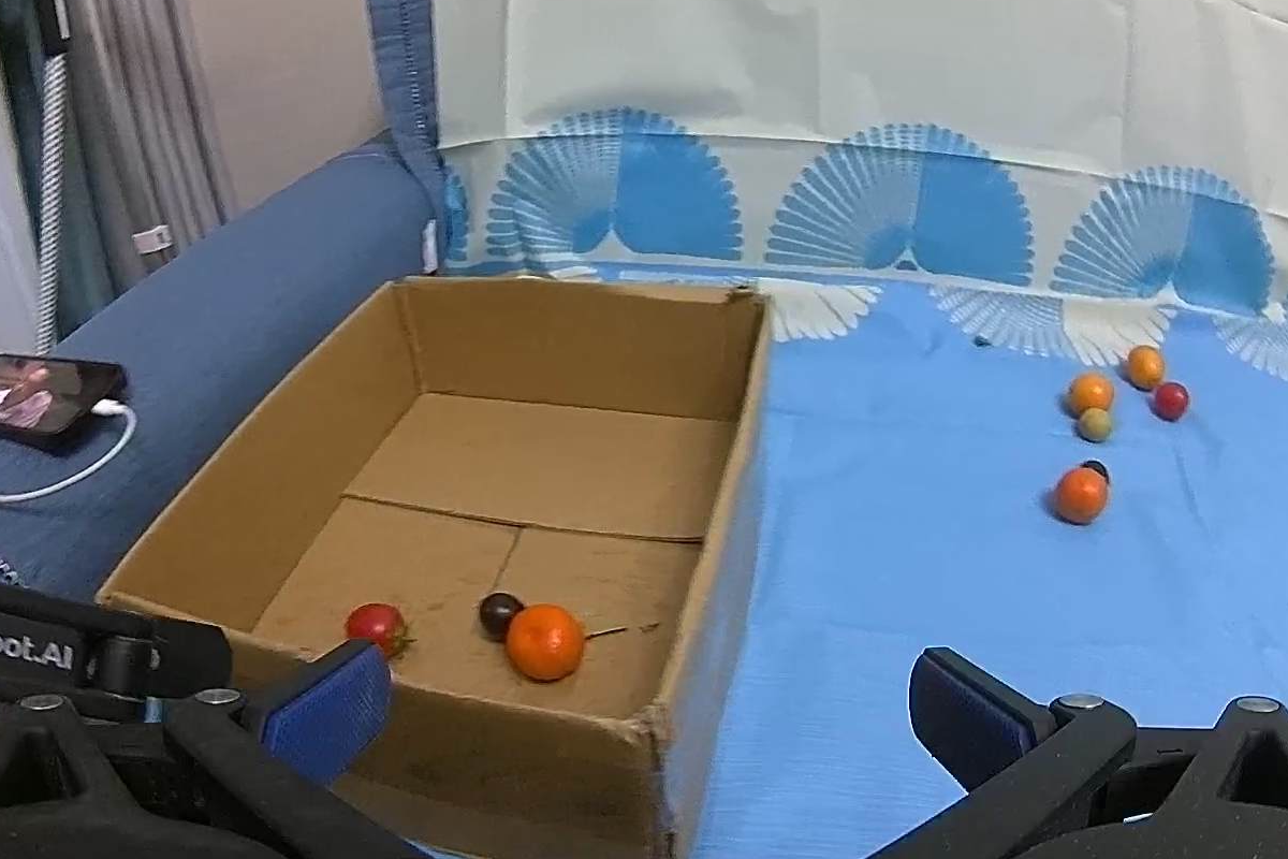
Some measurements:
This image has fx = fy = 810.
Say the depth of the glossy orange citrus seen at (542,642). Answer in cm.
38.0 centimeters
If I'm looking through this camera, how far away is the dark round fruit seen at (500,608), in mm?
408 millimeters
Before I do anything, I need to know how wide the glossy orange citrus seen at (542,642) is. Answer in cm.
4.0 centimeters
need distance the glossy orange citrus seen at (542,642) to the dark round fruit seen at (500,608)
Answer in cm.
4.0 centimeters
